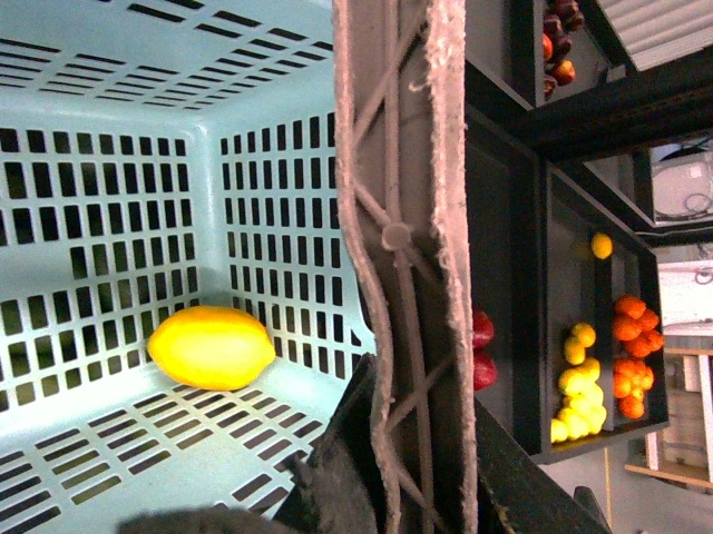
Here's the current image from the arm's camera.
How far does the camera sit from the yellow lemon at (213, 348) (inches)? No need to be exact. approx. 12 in
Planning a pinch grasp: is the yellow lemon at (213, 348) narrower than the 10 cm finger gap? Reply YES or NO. YES
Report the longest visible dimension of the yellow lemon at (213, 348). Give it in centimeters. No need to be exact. approx. 9 cm
